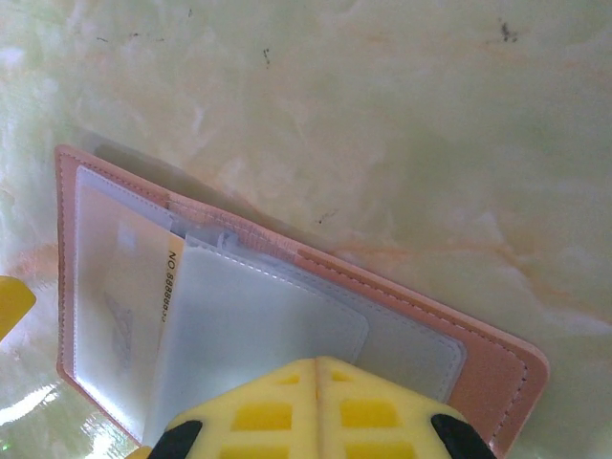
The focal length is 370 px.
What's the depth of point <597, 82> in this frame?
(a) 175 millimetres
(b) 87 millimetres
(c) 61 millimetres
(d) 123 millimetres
c
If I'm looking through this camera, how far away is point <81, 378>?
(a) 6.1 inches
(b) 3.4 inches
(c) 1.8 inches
a
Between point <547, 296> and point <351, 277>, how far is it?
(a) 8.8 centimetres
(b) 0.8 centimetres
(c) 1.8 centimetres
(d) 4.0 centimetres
d
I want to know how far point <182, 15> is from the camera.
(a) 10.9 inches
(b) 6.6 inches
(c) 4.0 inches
c
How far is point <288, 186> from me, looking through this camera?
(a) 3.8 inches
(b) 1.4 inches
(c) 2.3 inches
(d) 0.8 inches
a
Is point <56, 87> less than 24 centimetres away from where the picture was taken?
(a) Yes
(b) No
a
